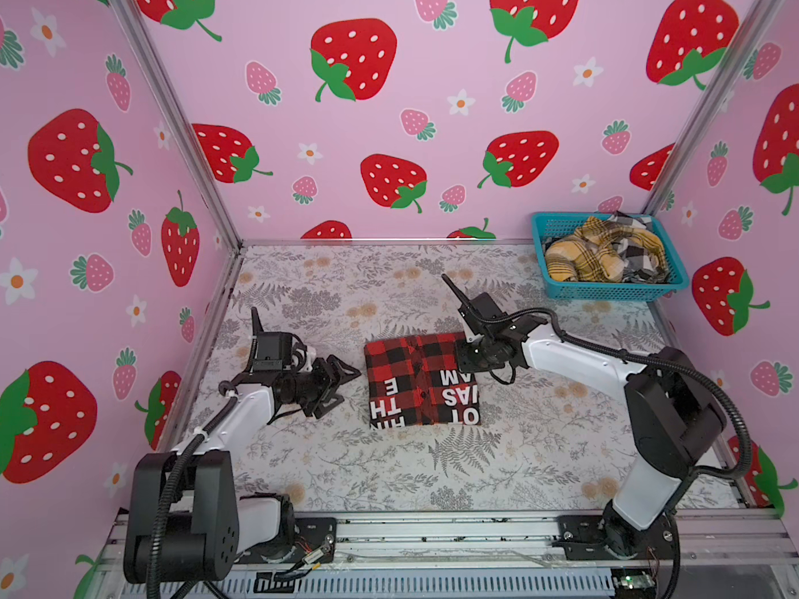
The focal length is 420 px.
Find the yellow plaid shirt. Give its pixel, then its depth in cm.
(597, 252), 107.6 cm
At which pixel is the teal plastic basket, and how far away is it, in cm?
(547, 224), 118.0 cm
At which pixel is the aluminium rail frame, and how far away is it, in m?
(509, 554), 0.742 m
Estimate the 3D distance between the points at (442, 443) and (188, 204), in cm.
81.6
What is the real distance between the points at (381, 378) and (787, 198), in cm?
84.6
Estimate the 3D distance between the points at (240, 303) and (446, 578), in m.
0.78
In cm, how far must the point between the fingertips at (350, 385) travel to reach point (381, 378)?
7.8
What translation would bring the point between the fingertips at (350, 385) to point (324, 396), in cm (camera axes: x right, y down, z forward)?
-3.6, -0.1, -9.0
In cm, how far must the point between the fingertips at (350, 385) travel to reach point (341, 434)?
10.7
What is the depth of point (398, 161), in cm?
106.4
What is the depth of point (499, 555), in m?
0.74
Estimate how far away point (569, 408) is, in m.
0.92
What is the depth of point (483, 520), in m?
0.78
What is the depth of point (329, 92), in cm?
93.2
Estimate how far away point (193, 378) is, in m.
1.01
